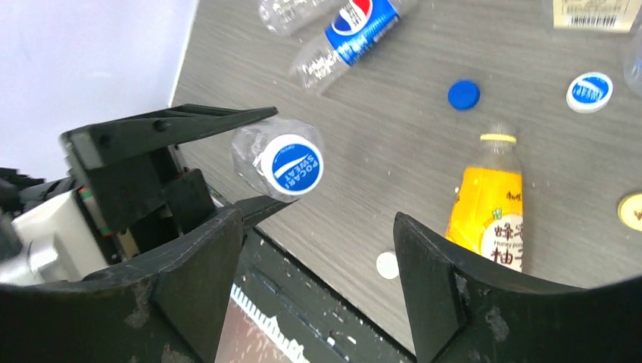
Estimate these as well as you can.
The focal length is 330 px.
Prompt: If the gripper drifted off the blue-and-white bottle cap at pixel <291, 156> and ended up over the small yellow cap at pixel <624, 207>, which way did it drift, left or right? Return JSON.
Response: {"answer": "right"}

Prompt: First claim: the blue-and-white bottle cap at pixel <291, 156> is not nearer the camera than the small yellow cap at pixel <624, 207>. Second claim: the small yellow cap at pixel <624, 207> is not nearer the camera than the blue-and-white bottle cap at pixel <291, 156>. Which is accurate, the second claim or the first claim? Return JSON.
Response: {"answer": "the second claim"}

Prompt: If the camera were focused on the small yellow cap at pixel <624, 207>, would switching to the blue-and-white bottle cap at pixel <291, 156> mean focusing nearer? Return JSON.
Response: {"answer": "yes"}

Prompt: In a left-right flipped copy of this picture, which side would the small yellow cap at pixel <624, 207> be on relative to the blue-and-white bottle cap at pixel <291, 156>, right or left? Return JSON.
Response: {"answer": "left"}

